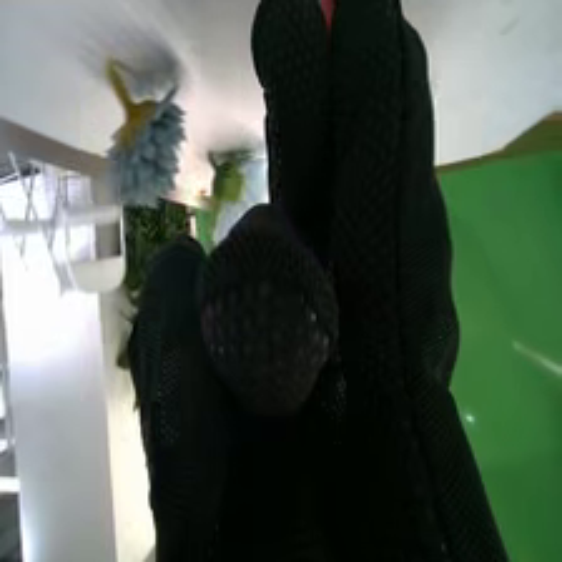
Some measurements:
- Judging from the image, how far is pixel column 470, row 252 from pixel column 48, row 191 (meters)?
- approx. 2.840 m
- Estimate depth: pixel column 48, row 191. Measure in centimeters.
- approx. 223.0 cm
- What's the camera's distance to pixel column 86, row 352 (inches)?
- approx. 91.4 in
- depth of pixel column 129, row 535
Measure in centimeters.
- approx. 244.8 cm
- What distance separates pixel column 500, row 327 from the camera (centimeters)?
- approx. 104.1 cm
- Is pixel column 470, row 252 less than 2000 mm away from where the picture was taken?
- yes
